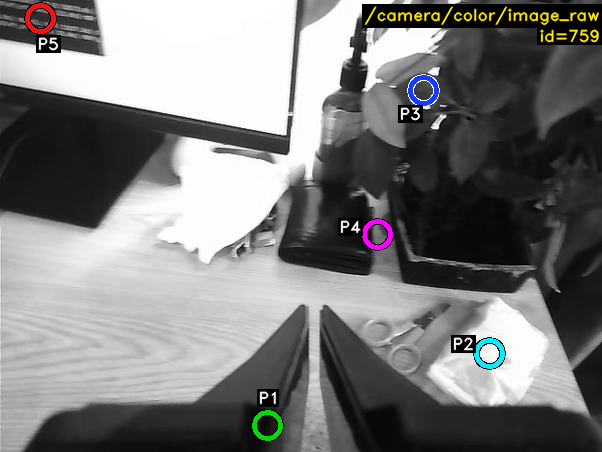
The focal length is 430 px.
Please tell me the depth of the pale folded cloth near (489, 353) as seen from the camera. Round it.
approx. 0.35 m
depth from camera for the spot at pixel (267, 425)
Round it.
approx. 0.07 m
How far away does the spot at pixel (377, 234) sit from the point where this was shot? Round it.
approx. 0.47 m
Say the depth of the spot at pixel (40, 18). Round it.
approx. 0.34 m
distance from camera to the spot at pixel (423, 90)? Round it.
approx. 0.31 m
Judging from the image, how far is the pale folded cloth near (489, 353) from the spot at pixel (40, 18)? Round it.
approx. 0.45 m
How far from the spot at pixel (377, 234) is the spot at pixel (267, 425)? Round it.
approx. 0.41 m
